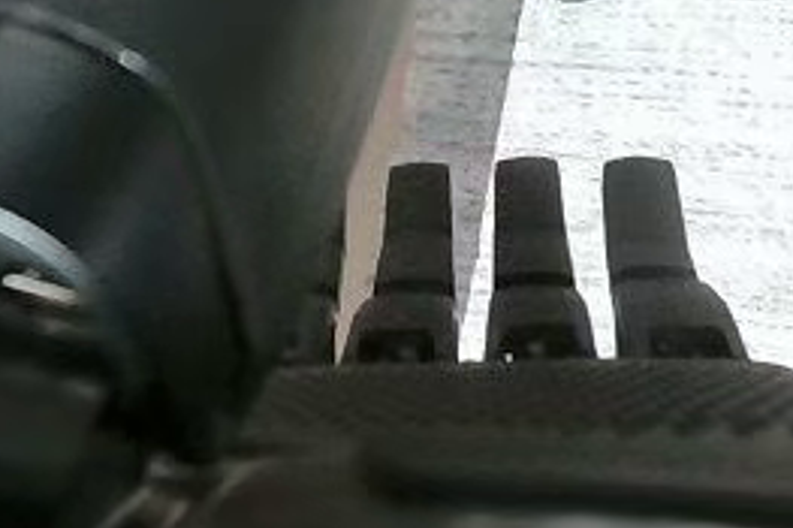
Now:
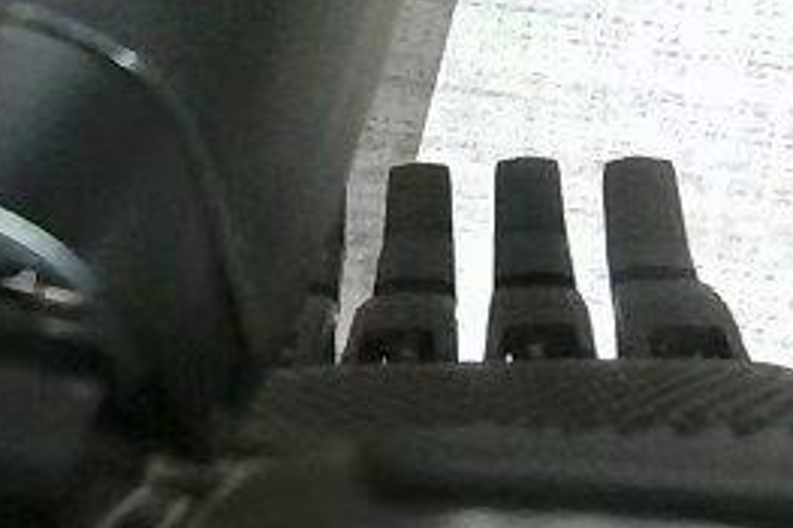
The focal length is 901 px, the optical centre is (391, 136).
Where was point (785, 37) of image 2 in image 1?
out of view
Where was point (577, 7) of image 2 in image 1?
[637, 61]
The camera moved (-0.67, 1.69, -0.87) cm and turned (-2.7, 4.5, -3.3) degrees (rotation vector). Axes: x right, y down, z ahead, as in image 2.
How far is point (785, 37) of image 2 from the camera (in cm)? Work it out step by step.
In image 1: out of view, so can't triangulate
Depth: about 55.3 cm
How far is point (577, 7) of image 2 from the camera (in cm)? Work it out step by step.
In image 1: (637, 61)
Lens distortion: small
Without the rotation = (637, 61) rotated by (2.7, -4.5, 3.3) degrees = (568, 32)
Disparity in y = 32 - 7 = 25 px
Pixels from centre = 32 - 136 = -104 px
Depth = (focal length * move down - pixels from centre * move ahead) / disparity = (901 * 1.69 - (-104) * (-0.87)) / 25 = (1522.69 - 90.48) / 25 = 1432.21 / 25 = 57.3 cm
